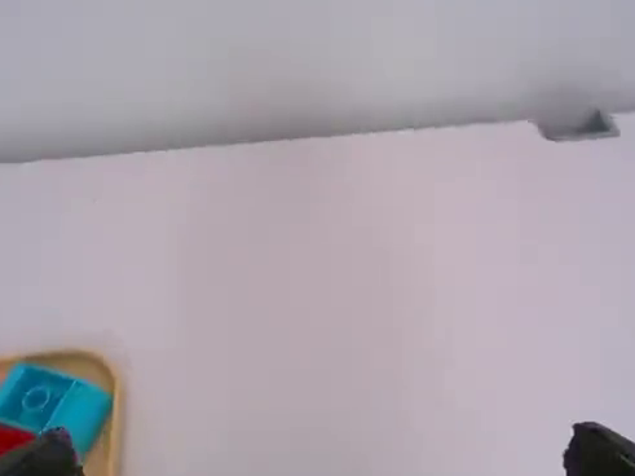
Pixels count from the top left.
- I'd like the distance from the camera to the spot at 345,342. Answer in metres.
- I'd say 0.307 metres.
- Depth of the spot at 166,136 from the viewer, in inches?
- The spot at 166,136 sits about 17.6 inches away.
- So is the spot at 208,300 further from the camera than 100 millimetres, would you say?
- yes
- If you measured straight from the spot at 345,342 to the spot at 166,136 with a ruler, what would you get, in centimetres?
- Somewhere around 25.6 centimetres.
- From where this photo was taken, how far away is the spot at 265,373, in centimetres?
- Somewhere near 29.4 centimetres.
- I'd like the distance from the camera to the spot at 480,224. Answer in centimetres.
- Maybe 36.7 centimetres.
